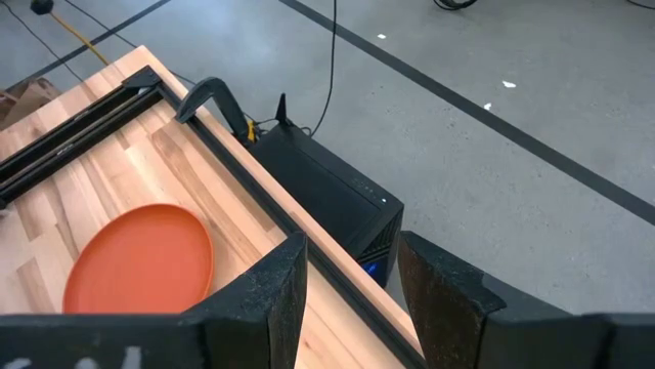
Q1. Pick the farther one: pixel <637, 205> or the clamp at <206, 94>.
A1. Pixel <637, 205>

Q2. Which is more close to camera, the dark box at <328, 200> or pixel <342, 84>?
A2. The dark box at <328, 200>

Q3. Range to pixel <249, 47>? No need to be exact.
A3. Around 199 centimeters

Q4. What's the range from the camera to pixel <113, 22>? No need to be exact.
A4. Around 234 centimeters

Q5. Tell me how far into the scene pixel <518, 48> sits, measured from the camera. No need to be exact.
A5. Around 169 centimeters

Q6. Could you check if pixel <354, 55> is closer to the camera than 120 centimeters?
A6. No

